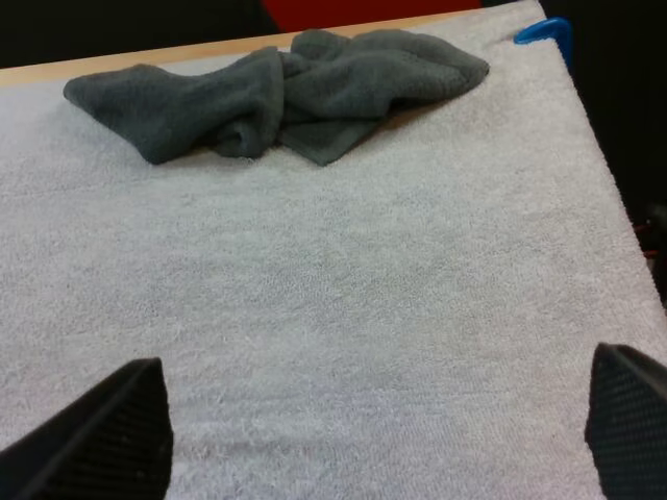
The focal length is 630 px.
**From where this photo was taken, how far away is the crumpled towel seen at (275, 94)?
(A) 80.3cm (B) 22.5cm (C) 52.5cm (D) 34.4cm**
(C) 52.5cm

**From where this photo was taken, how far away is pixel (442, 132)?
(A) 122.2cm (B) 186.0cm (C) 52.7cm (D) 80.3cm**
(C) 52.7cm

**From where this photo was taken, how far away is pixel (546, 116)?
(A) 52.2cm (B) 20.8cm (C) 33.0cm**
(A) 52.2cm

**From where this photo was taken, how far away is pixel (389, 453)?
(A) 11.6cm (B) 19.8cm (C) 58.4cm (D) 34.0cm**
(D) 34.0cm

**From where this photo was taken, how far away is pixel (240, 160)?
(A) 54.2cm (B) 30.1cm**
(A) 54.2cm

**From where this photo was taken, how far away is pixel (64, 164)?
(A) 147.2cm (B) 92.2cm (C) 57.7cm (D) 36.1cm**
(C) 57.7cm

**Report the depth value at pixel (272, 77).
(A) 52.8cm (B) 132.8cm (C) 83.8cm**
(A) 52.8cm

